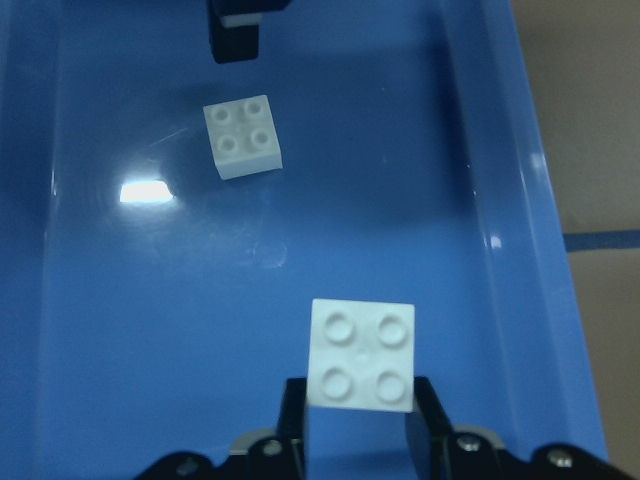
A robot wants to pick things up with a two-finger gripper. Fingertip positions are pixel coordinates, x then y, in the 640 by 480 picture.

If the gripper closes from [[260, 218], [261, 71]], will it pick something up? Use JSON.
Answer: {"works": true}

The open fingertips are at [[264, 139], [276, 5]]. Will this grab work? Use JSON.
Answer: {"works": false, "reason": "finger_hits_object"}

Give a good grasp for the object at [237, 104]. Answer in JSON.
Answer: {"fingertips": [[192, 154], [296, 133]]}

